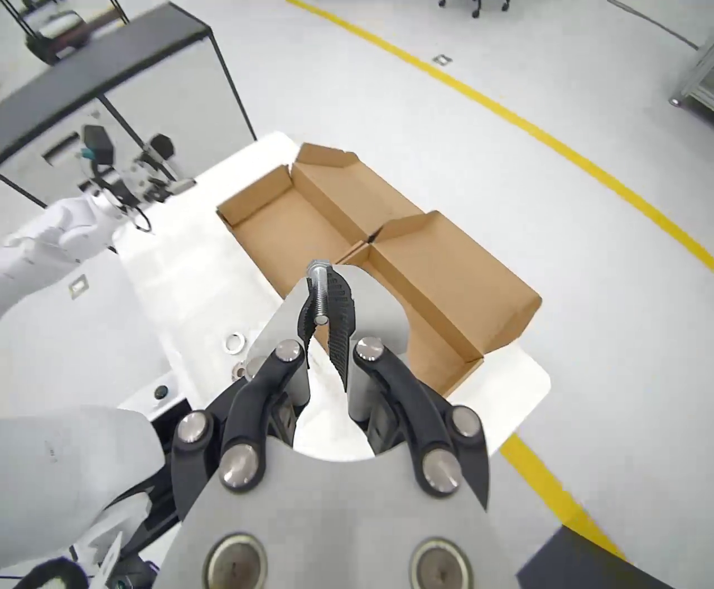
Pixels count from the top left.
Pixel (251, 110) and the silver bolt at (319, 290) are 242.0 cm apart.
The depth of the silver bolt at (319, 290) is 12.5 cm.
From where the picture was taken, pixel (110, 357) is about 142.0 cm away.
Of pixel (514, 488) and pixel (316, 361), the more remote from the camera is pixel (514, 488).
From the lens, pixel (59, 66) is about 69.7 cm away.
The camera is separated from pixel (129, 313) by 148.9 cm.
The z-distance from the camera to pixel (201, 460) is 6.4 cm.
